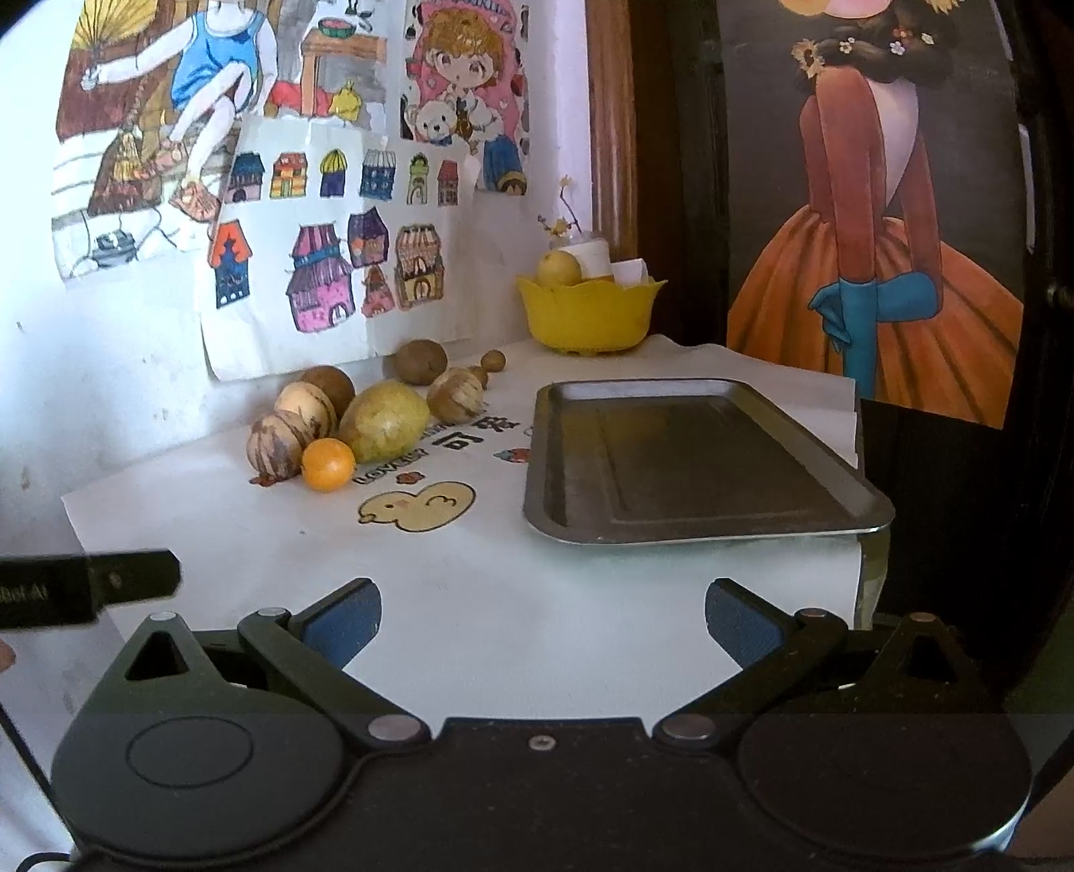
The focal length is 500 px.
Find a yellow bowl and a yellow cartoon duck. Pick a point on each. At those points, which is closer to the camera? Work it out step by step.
Yellow bowl: pixel (598, 316), depth ≈ 61.4 cm
Yellow cartoon duck: pixel (445, 501), depth ≈ 29.1 cm
Comparison: 29.1 < 61.4
Closer to the camera: yellow cartoon duck
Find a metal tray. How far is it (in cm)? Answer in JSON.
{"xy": [650, 458], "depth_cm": 33.9}
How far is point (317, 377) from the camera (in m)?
0.401
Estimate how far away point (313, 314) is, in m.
0.455
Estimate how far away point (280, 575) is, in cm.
21.6
